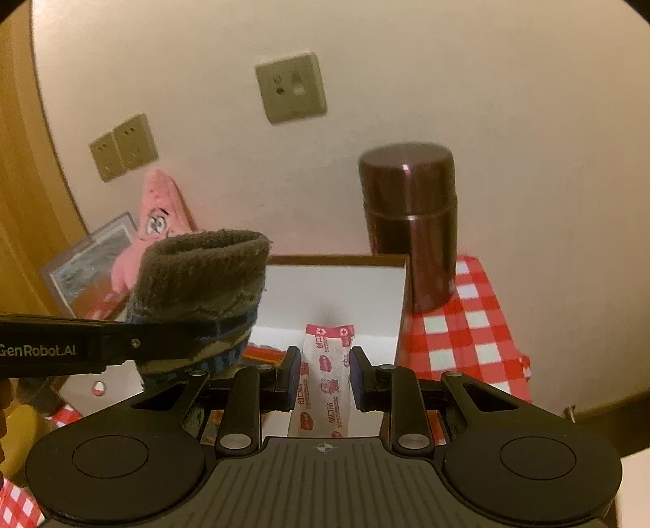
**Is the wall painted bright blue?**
No, the wall is a pale cream colour.

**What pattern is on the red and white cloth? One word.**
Checked

**I need to know which is nearer the camera, the spot at pixel x=489, y=375 or the red-and-white checked cloth seen at x=463, y=325.**
spot at pixel x=489, y=375

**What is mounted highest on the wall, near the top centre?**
It is a square electrical wall plate with a socket or switch.

**How far away does the dark brown flask seen at x=410, y=219 sit from the point where this was shot? Report lengths in cm. Leave out the unit.**
31

